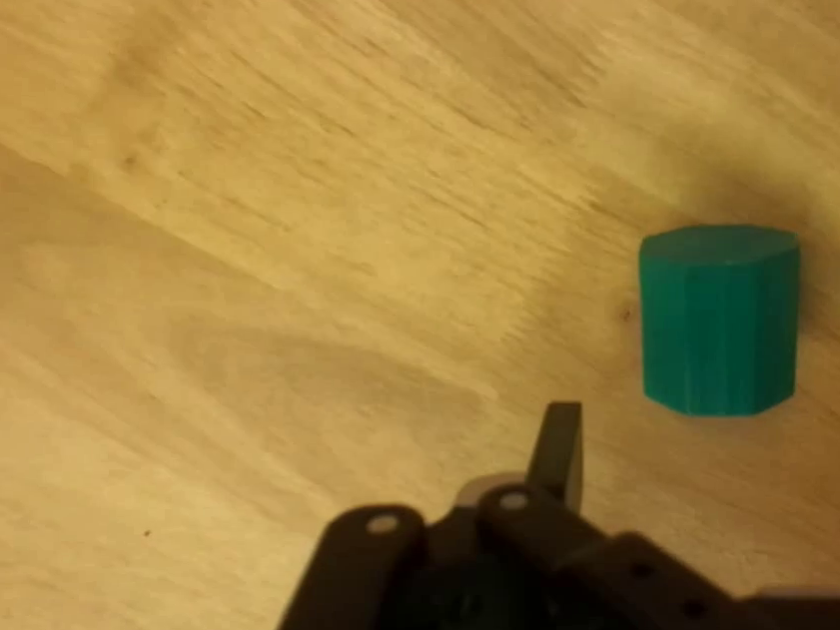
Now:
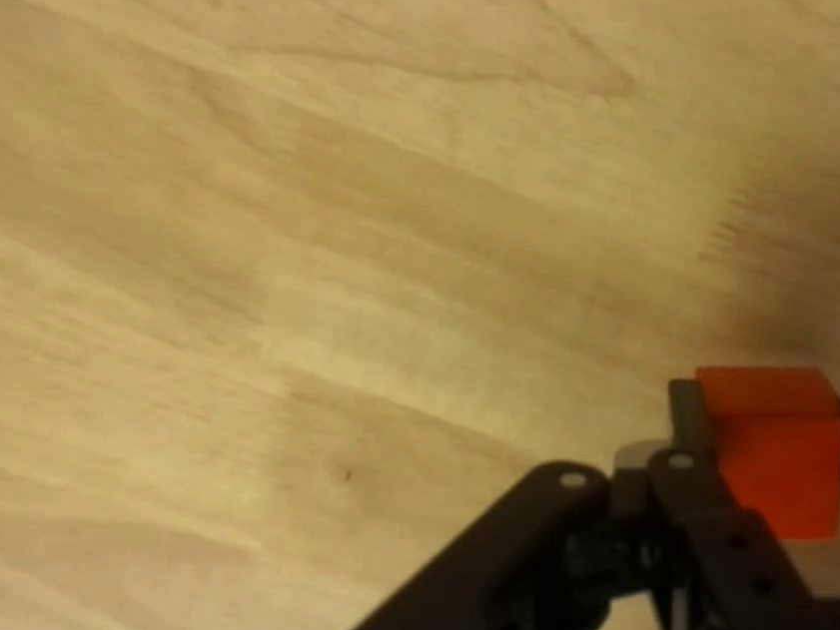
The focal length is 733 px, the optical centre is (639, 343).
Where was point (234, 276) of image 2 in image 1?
[571, 43]
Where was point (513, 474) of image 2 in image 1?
[823, 338]
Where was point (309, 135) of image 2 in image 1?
out of view
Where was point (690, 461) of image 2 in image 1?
on the gripper
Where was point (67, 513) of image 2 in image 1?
[282, 326]
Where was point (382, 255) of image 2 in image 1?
[752, 36]
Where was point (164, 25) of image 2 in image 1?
out of view
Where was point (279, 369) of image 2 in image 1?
[587, 169]
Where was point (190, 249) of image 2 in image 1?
[531, 3]
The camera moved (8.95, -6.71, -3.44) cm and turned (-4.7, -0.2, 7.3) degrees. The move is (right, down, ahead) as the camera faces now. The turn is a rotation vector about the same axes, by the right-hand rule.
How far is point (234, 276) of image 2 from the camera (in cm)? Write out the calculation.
In image 1: (571, 43)
Lens distortion: small
Without the rotation = (571, 43) rotated by (4.7, 0.2, -7.3) degrees = (528, -18)
Disparity in x = 528 - 234 = 294 px
Pixels from centre = 528 - 639 = -111 px
Depth = (focal length × move right - pixels from centre × move ahead) / disparity = (733 × 8.95 - (-111) × (-3.44)) / 294 = (6560.35 - 381.84) / 294 = 6178.51 / 294 = 21.0 cm
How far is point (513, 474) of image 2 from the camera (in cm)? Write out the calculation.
In image 1: (823, 338)
Lens distortion: small
Without the rotation = (823, 338) rotated by (4.7, 0.2, -7.3) degrees = (821, 254)
Disparity in x = 821 - 513 = 308 px
Pixels from centre = 821 - 639 = 182 px
Depth = (focal length × move right - pixels from centre × move ahead) / disparity = (733 × 8.95 - 182 × (-3.44)) / 308 = (6560.35 - (-626.08)) / 308 = 7186.43 / 308 = 23.3 cm
